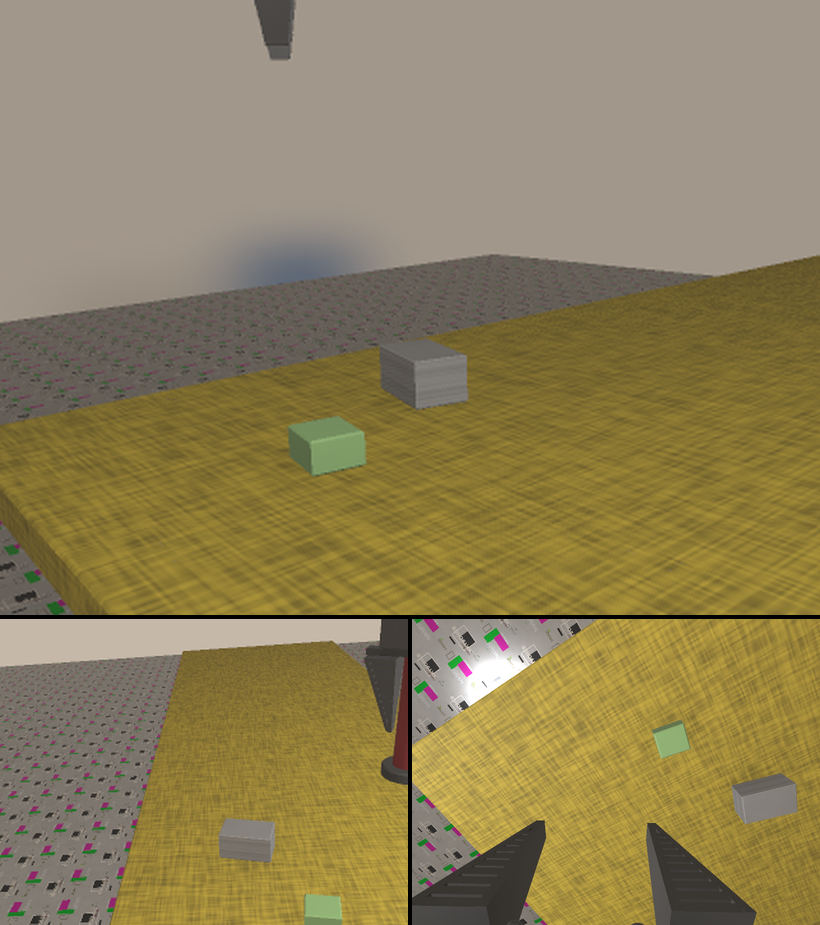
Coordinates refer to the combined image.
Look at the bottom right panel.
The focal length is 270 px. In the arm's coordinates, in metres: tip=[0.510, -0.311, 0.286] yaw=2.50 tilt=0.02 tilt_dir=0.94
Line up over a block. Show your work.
Block: pixel (671, 739)
Going straight down, the gripper lands at: (609, 726)
Gap right in the picture: about 0.084 m
Gap up in the picture: about -0.009 m
Picture right, in the arm's axes = (cos(yaw), sin(yaw)) = (cos(2.50), sin(2.50)) = (-0.801, 0.598)
Picture up, in the arm's axes = (-sin(yaw), cos(yaw)) = (-0.598, -0.801)
Move = gap right * picture right + gap up * picture up = 0.084 * (-0.801, 0.598) + (-0.009) * (-0.598, -0.801) = (-0.062, 0.057) m
Goal = tip + move = (0.510, -0.311) + (-0.062, 0.057) = (0.448, -0.254) m
Length of the move = sqrt((-0.062)^2 + 0.057^2) = 0.084 m
Lined up before moving (within 0.02 m)? 0.084 >= 0.02, so no
